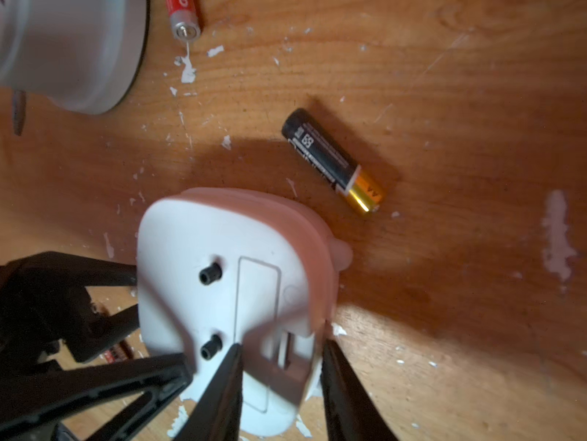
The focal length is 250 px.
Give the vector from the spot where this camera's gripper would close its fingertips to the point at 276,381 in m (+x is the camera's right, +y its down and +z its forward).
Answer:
(-0.004, 0.007, -0.003)

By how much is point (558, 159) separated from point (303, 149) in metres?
0.08

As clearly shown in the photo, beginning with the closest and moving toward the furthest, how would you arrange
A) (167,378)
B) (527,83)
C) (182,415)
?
(527,83) → (167,378) → (182,415)

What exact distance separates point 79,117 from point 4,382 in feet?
0.55

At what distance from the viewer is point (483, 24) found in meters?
0.08

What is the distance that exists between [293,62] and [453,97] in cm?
6.6

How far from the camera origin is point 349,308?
0.12 metres

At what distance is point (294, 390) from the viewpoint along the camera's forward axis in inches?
3.57

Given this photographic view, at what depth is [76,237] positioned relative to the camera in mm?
204

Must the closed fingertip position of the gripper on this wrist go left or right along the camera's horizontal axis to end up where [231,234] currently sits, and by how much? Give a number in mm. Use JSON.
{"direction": "left", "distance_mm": 21}

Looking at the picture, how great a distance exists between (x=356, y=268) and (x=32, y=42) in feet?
0.58

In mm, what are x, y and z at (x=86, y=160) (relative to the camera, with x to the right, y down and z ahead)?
(-158, -43, 181)

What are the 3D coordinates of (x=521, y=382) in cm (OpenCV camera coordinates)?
(8.6, 5.7, 9.7)

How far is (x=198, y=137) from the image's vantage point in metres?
0.14

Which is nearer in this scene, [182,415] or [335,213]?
[335,213]

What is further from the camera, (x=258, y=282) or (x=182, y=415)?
(x=182, y=415)

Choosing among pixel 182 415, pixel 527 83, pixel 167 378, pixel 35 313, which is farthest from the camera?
pixel 182 415

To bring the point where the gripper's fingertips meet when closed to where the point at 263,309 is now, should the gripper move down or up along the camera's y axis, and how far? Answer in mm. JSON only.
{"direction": "up", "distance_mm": 18}

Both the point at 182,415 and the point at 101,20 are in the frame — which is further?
the point at 182,415

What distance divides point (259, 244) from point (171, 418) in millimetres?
187

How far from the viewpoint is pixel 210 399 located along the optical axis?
6.9cm

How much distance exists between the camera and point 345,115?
10.5 centimetres

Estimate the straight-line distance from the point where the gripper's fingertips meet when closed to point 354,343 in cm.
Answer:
4.1

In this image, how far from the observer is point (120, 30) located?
127 mm

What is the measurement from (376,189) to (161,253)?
9.4 centimetres

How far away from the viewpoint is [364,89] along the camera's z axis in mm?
101

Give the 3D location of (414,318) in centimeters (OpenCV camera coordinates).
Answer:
(5.2, 3.9, 10.8)
